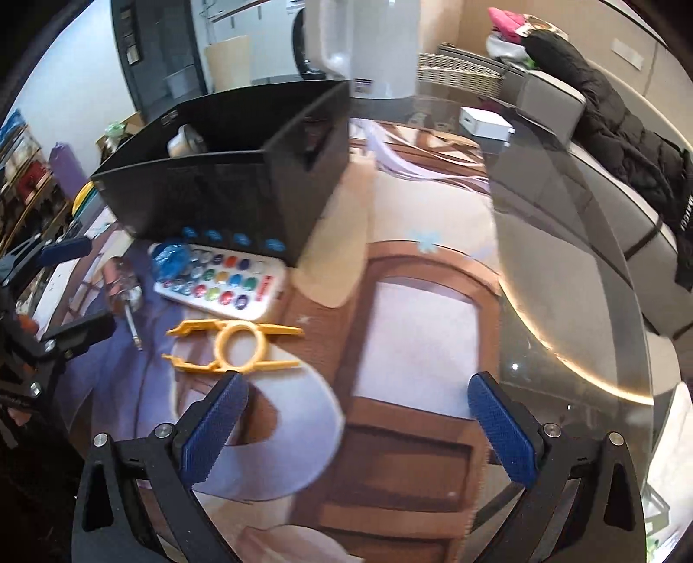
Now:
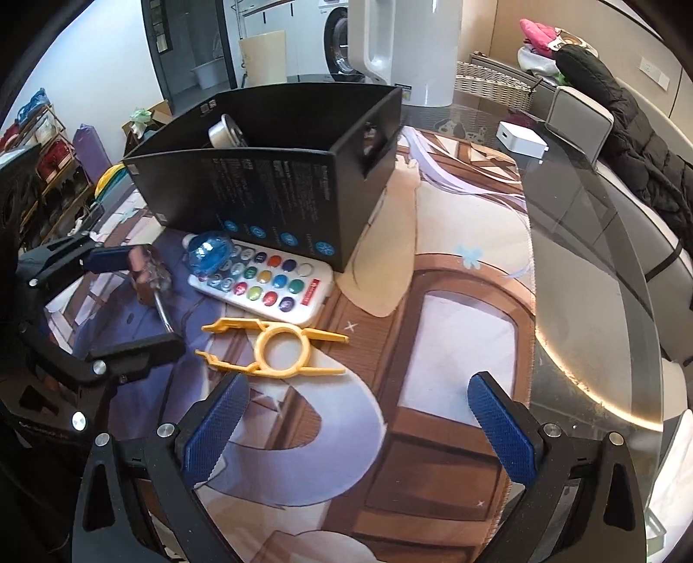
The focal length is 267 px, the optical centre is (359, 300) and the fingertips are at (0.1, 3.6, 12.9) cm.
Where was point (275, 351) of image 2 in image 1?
[234, 349]
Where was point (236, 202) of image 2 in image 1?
[192, 208]
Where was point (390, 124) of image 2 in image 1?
[338, 118]
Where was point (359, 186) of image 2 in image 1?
[303, 182]
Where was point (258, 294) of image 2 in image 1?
[216, 294]
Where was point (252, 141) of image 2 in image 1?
[214, 146]
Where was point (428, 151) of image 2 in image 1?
[386, 142]
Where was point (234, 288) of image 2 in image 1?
[195, 291]
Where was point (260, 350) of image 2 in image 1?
[219, 348]
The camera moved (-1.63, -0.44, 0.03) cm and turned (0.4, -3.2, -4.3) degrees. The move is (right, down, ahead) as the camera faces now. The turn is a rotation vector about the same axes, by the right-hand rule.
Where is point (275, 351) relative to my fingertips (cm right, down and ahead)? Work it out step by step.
In image 1: (234, 349)
Lens distortion: too large to triangulate
Depth ≈ 12.3 cm
Right of the camera ≈ -4.0 cm
Down from the camera ≈ 2.5 cm
Offset = (right, down, depth) - fingertips = (-4.0, 2.5, 12.3) - (0.1, 3.6, 12.9) = (-4.1, -1.1, -0.6) cm
Would closing now pinch that exact spot? maybe
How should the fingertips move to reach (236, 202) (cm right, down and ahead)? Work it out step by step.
In image 1: (192, 208)
Lens distortion: too large to triangulate
Depth ≈ 12.2 cm
Right of the camera ≈ -6.4 cm
Down from the camera ≈ -5.1 cm
Offset = (right, down, depth) - fingertips = (-6.4, -5.1, 12.2) - (0.1, 3.6, 12.9) = (-6.5, -8.7, -0.7) cm
Would closing now pinch that exact spot? no
